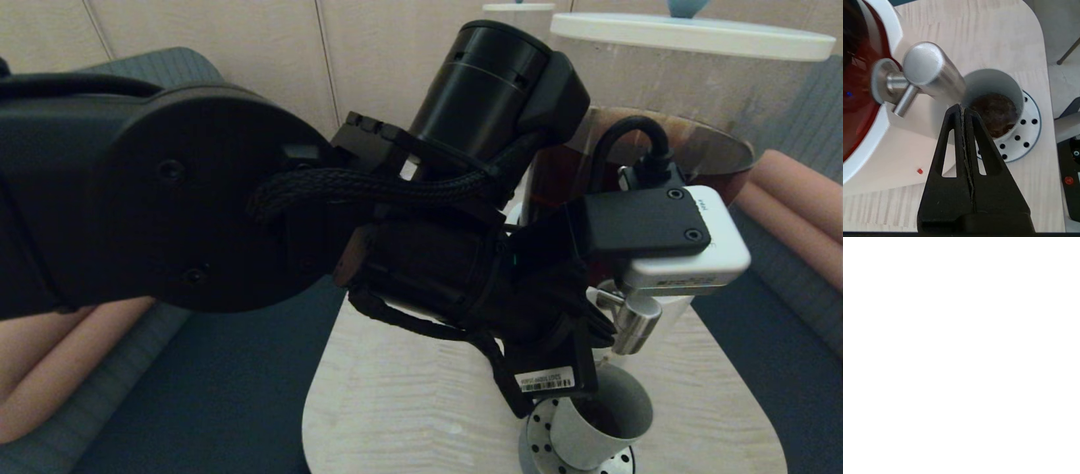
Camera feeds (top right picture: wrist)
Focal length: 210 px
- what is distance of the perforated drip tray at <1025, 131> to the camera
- around 30.9 cm
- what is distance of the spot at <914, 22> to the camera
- around 44.7 cm
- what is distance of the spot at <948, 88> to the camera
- around 12.8 cm
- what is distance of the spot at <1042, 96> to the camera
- around 35.8 cm
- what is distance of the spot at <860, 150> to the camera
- around 14.6 cm
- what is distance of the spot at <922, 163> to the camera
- around 24.6 cm
